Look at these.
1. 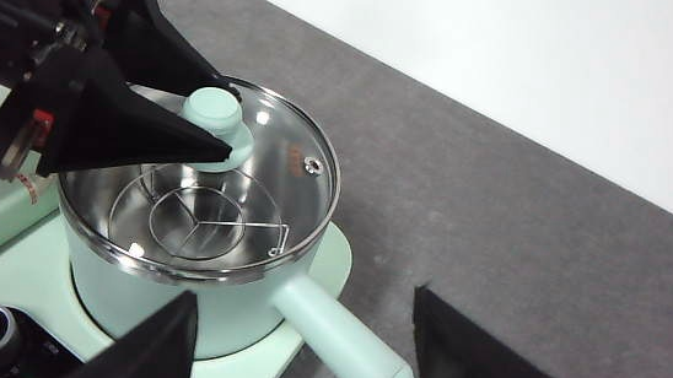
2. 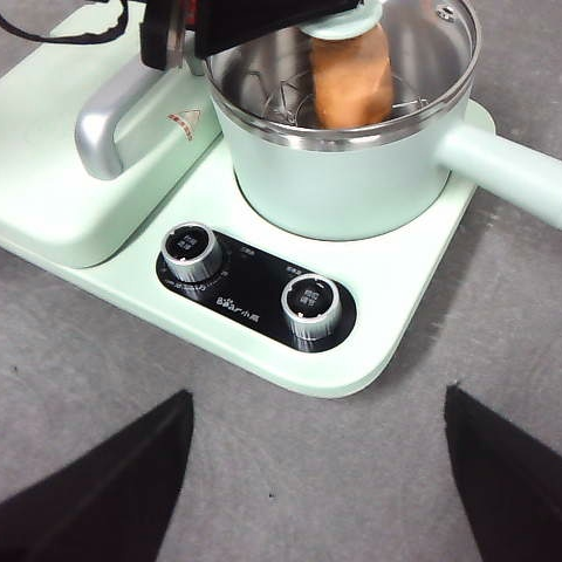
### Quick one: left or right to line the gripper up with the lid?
right

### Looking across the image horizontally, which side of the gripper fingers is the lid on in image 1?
left

